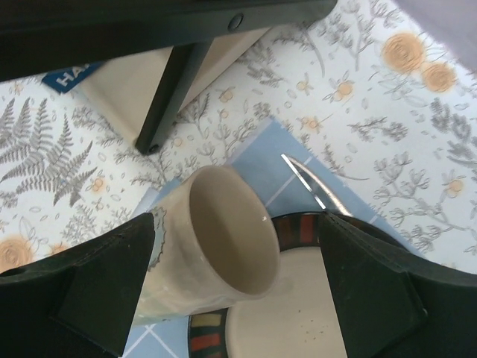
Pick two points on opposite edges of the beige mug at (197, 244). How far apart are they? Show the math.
Actual size ≈ 8.0 cm
Edge pixels: (184, 182), (211, 309)
Size in pixels = √((211 − 184)² + (309 − 182)²) = 130 px
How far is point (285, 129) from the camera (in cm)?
28.2
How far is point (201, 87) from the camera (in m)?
0.283
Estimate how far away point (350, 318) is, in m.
0.107
